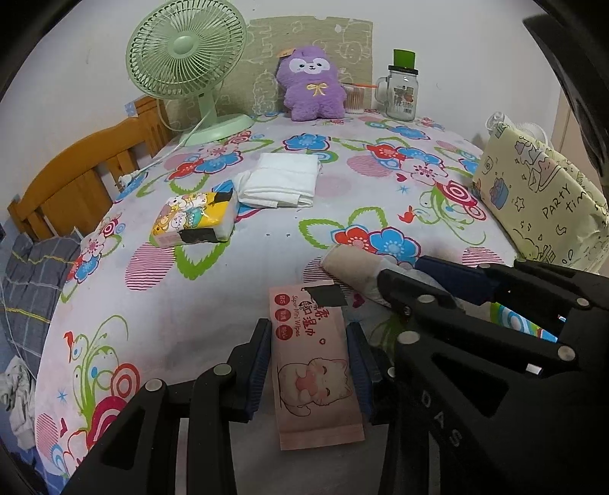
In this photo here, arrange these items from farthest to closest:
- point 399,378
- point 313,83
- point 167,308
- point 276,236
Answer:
point 313,83
point 276,236
point 167,308
point 399,378

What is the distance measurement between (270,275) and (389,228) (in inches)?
4.19

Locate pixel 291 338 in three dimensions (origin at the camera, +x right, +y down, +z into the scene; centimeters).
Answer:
(-0.8, 3.7, 11.6)

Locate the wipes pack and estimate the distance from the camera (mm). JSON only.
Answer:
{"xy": [313, 369], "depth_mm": 105}

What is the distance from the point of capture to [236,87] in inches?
17.85

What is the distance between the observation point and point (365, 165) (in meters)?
0.270

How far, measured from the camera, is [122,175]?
1.644 ft

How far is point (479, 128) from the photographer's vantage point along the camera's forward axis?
59.2 centimetres

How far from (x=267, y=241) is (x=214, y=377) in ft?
0.423

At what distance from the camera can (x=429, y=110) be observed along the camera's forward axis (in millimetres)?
552

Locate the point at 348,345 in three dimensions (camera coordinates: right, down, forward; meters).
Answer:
(0.020, 0.039, 0.110)

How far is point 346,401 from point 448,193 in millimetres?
247

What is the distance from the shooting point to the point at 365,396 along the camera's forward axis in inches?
2.74

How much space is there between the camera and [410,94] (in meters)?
0.398

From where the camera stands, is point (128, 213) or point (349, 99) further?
point (349, 99)

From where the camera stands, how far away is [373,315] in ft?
0.449

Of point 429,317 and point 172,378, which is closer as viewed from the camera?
point 429,317

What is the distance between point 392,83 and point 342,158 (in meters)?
0.339
